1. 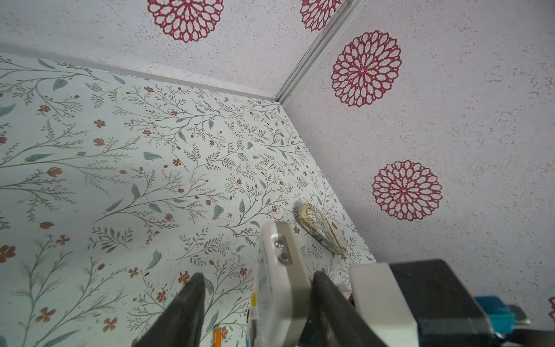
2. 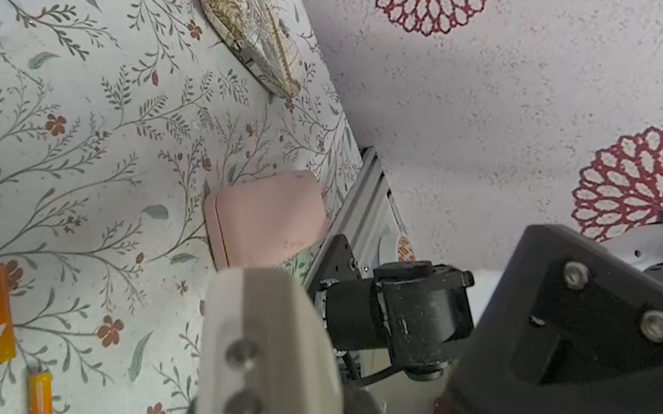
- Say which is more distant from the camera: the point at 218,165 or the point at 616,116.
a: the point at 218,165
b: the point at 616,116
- b
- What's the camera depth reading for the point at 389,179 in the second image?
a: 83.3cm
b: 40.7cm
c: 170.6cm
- a
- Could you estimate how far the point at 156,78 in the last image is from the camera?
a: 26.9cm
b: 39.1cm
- b
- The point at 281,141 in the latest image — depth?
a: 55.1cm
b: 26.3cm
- a
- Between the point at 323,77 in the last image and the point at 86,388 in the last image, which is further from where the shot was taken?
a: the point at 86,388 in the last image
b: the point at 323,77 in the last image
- b
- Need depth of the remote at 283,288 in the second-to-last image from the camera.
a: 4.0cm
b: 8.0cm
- b
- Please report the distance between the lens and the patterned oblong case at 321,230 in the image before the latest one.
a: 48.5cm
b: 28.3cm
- a
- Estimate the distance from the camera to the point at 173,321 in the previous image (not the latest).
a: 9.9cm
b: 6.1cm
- b
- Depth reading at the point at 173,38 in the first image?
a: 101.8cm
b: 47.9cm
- b
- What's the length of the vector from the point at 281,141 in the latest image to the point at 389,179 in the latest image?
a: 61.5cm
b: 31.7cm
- b
